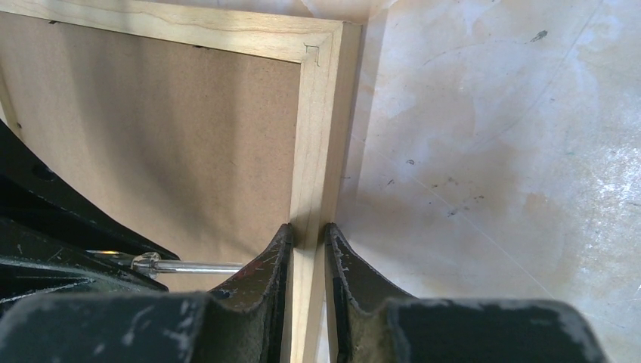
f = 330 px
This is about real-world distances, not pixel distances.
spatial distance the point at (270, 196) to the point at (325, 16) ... 8 centimeters.
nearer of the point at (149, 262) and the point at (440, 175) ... The point at (440, 175).
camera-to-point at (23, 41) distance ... 25 centimeters.
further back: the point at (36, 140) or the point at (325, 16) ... The point at (36, 140).
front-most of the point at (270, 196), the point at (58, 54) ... The point at (270, 196).
